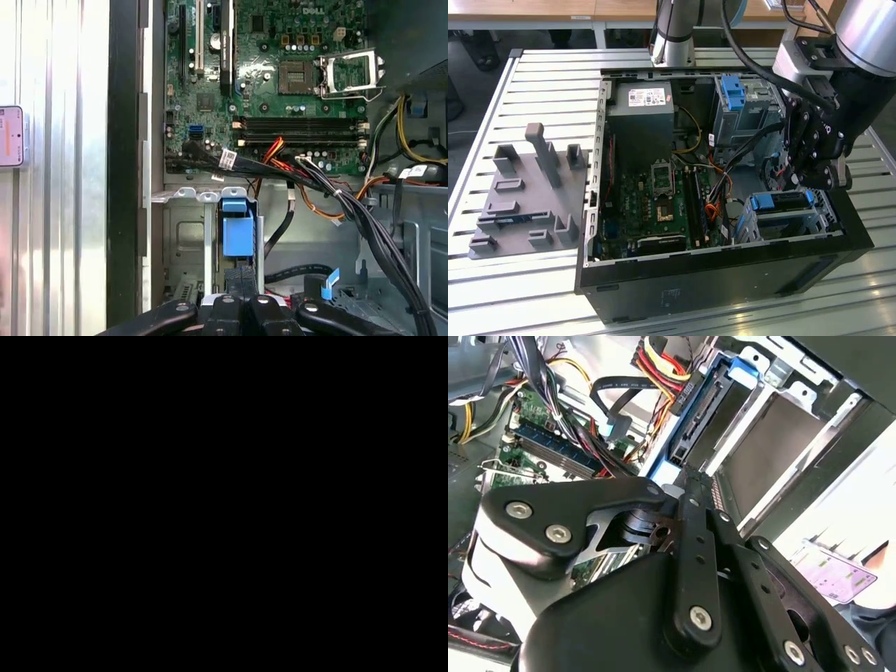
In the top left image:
the cage at (183, 234) depth estimate (cm): 34.6
camera proximity the spot at (266, 103) vs the spot at (124, 179): spot at (124, 179)
depth offset the blue carrier at (237, 229) relative to the spot at (267, 308) (cm): 8.8
depth of the spot at (353, 168) (cm): 33.6
viewer distance to the spot at (376, 44) (cm): 32.5
